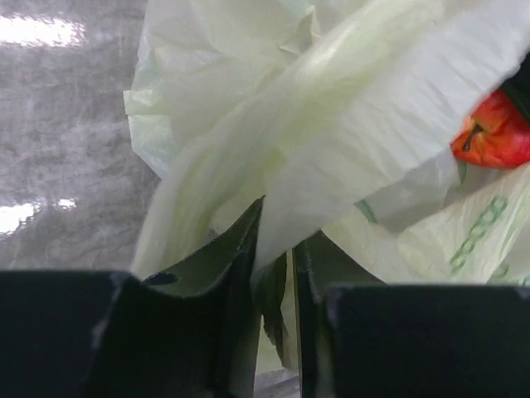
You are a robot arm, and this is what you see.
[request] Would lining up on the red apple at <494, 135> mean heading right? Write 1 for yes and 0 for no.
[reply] 1
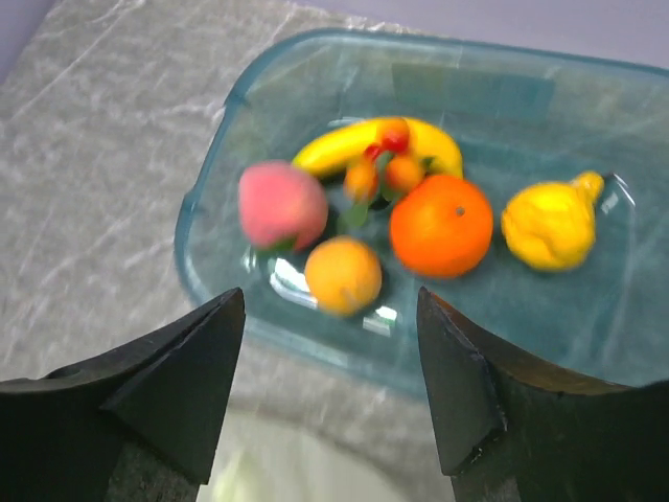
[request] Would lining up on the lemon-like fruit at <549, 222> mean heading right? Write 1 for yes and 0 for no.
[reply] 1
